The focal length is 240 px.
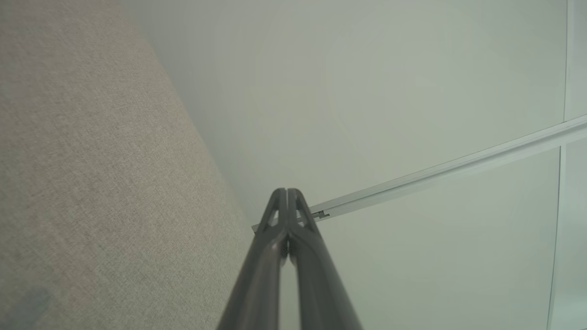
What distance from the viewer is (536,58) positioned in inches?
22.42

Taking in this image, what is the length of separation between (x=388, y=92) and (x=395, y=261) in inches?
22.96

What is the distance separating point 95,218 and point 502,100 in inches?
33.34

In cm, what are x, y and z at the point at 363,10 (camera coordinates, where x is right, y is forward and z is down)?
(16.1, 54.0, -35.4)

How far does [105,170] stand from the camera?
0.18m

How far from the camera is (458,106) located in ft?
2.06

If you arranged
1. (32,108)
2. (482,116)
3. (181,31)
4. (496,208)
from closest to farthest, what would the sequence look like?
(32,108) → (181,31) → (482,116) → (496,208)

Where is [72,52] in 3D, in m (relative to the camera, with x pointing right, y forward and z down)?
(-0.181, 0.185, -0.092)

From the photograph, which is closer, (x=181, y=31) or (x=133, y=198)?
(x=133, y=198)

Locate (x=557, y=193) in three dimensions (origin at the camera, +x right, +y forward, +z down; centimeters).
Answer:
(82.8, 71.9, 9.0)

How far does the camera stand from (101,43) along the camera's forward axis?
22.0cm

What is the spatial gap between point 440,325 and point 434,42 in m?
1.06

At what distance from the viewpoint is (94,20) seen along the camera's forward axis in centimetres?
22.2

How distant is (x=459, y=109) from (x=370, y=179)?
0.981 feet

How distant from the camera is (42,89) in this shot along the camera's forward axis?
0.15 metres

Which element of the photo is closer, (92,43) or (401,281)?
(92,43)

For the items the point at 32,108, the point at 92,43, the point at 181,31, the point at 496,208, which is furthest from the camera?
the point at 496,208

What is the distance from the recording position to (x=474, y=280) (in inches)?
33.93

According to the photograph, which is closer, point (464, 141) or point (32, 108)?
point (32, 108)

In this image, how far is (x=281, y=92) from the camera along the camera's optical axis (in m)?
0.62

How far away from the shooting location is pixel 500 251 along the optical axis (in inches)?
31.83

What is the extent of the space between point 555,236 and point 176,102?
119.5 cm

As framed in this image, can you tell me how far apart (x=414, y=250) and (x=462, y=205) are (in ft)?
0.71
